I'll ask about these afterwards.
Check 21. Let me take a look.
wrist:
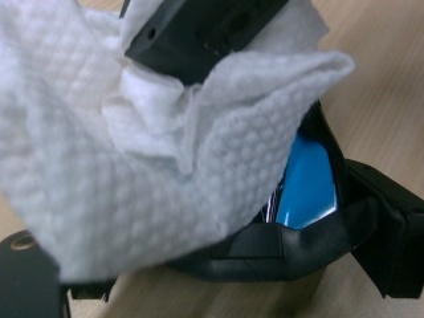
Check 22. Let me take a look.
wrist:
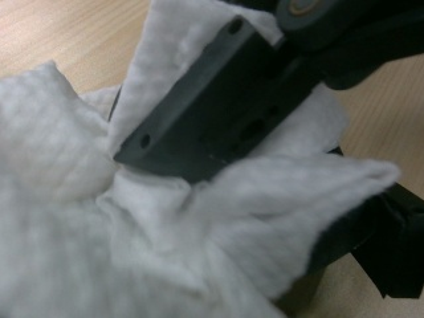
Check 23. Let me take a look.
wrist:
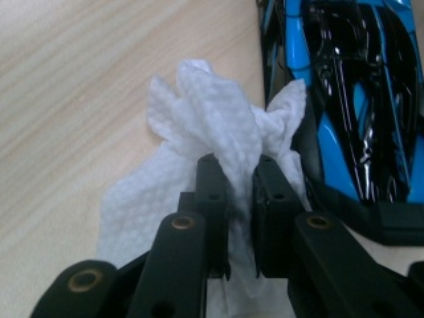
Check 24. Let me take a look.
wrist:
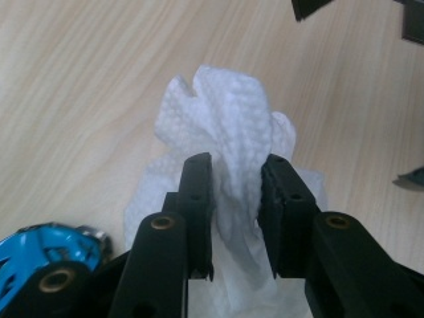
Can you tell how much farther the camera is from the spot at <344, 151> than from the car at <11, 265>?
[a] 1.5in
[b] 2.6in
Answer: b
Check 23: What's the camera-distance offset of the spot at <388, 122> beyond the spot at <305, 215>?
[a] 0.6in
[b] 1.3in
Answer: b
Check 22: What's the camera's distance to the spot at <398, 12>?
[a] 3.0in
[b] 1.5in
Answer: b
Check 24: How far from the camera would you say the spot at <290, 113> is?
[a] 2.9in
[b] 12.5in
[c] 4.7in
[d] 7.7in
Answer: d
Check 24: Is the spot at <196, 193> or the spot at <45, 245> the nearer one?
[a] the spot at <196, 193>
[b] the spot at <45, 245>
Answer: a
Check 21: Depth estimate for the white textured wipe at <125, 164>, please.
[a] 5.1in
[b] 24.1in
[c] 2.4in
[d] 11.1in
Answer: c
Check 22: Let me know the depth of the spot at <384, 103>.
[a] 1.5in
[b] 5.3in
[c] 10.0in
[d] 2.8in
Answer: b
